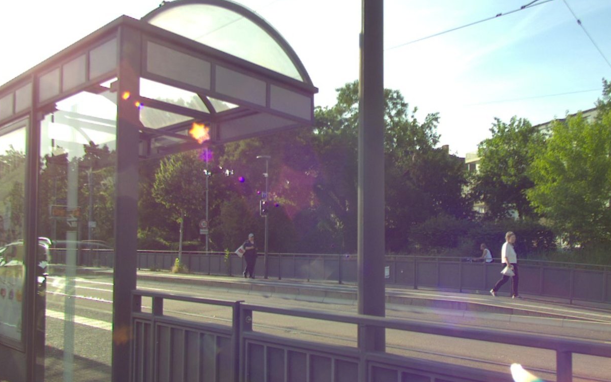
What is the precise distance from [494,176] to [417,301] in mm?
21558

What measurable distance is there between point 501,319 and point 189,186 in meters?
15.2

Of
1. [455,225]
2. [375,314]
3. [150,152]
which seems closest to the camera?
[150,152]

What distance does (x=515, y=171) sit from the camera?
97.5 feet

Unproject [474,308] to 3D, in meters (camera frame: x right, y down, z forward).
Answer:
(3.64, 2.46, 10.68)

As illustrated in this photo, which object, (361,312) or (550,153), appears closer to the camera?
(361,312)

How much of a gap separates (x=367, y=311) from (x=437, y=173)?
22.3 meters

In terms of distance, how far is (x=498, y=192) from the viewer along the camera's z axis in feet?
96.9

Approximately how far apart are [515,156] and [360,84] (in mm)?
31097

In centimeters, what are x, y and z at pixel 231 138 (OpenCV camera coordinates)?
(-75, -52, 517)

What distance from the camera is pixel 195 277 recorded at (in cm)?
2079

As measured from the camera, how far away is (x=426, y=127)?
42668 millimetres

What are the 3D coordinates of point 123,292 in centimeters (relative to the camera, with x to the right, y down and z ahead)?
(-618, 335, 1700)

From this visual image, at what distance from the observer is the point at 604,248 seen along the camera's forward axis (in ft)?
69.5

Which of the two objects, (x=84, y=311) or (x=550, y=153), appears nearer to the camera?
(x=84, y=311)

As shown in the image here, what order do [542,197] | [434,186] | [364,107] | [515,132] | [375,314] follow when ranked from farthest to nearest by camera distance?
[434,186] → [515,132] → [542,197] → [375,314] → [364,107]

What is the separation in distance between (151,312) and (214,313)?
4.63 ft

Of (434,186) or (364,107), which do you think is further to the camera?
(434,186)

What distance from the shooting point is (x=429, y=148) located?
3956 centimetres

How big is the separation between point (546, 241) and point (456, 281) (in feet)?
39.8

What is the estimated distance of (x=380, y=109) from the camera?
1.97m

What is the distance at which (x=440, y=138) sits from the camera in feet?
139

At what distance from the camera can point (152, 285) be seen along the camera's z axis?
1905 cm
